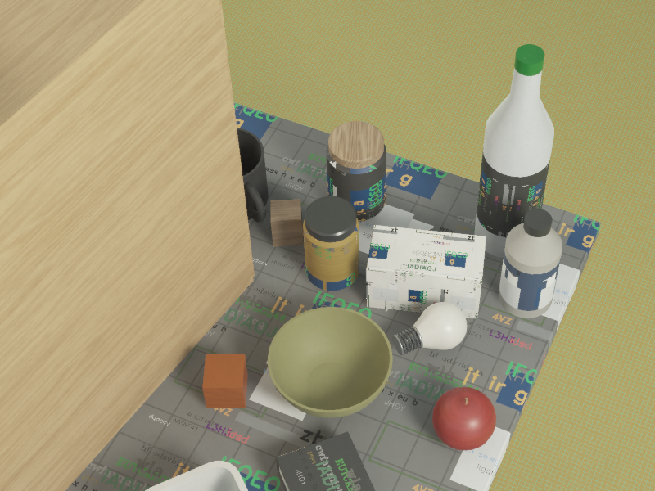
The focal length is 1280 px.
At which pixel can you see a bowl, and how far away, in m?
[330, 362], 1.450 m

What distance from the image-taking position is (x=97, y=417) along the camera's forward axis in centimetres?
135.2

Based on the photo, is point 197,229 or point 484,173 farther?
point 484,173

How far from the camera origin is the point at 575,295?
7.707ft

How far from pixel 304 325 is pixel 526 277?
0.254 metres

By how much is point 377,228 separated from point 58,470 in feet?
1.463

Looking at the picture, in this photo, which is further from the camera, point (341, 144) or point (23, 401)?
point (341, 144)

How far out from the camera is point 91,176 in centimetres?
113.3

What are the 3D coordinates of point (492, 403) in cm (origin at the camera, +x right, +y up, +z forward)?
(18.3, -17.6, 141.6)

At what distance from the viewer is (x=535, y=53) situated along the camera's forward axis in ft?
4.342

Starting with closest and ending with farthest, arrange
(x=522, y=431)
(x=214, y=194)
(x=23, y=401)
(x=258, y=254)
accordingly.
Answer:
(x=23, y=401) < (x=214, y=194) < (x=258, y=254) < (x=522, y=431)

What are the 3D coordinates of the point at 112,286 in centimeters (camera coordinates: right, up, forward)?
(-21.1, -4.0, 125.2)

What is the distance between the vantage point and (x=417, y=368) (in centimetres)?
144.6

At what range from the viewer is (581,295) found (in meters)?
2.349

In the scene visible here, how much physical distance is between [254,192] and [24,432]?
0.427m

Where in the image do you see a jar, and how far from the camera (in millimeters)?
(331,243), 1442 millimeters

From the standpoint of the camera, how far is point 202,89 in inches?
48.31

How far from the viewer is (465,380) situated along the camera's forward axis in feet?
4.708

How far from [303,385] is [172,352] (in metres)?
0.152
